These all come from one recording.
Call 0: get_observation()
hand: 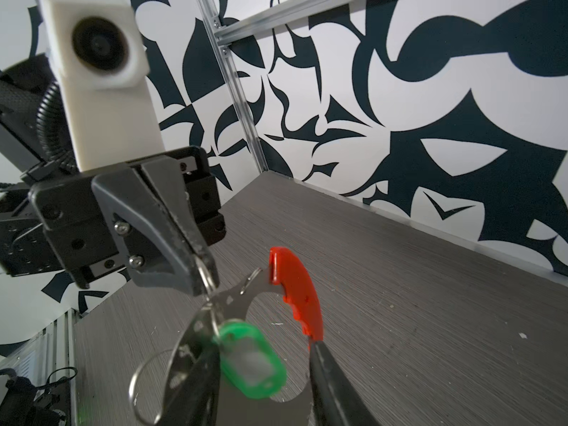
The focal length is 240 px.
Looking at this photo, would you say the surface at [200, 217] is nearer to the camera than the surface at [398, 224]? Yes.
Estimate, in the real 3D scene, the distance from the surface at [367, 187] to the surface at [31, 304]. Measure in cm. About 91.1 centimeters.
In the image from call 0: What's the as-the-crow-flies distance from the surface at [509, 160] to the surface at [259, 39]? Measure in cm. About 55.4 centimeters.
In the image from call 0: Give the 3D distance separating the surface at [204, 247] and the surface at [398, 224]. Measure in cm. About 52.9 centimeters.
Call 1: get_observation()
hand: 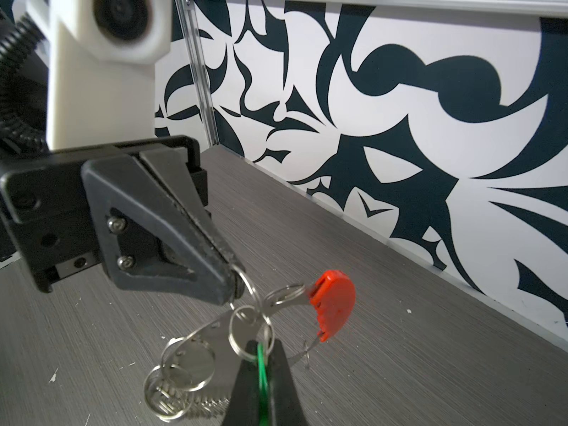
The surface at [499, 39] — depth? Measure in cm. About 32.4 centimeters.
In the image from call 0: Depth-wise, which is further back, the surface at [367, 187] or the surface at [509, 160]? The surface at [367, 187].
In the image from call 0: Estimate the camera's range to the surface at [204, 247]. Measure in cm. About 9.8 centimeters.
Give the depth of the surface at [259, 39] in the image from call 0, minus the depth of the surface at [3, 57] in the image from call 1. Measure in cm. 48.4 centimeters.
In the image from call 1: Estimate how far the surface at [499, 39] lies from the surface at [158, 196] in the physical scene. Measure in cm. About 43.9 centimeters.
